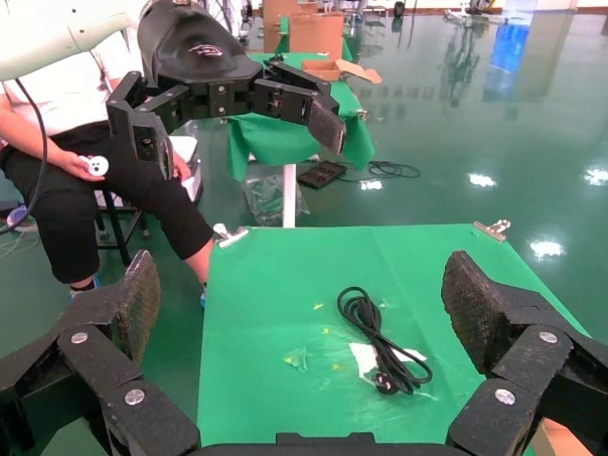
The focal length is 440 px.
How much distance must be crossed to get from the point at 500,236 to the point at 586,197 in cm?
191.8

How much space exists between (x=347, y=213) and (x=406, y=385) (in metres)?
1.753

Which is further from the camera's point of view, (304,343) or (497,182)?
(497,182)

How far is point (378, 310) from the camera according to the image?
0.754 metres

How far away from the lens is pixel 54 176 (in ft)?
3.580

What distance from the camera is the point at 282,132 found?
65.50 inches

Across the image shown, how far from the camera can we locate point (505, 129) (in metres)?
3.360

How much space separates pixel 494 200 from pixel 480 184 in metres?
0.178

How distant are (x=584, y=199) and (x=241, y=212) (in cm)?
187.3

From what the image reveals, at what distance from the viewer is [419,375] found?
642 mm

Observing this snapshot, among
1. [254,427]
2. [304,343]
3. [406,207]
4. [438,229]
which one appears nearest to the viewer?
[254,427]

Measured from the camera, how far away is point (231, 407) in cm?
57.7

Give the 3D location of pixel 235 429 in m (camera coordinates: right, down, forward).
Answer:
(-0.089, 0.258, 0.551)

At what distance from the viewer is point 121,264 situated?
1.832 metres

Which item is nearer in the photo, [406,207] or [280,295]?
[280,295]

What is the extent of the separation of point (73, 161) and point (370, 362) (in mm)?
893

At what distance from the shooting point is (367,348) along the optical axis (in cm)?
67.9

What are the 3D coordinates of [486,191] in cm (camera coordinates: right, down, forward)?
(102.7, -20.4, 256.6)

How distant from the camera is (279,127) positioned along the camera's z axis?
168.5cm

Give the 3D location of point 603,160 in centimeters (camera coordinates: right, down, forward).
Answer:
(190.1, -42.9, 293.8)

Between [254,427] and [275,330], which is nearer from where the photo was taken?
[254,427]

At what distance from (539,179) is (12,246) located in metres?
2.846

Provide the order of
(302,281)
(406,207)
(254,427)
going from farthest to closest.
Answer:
(406,207), (302,281), (254,427)
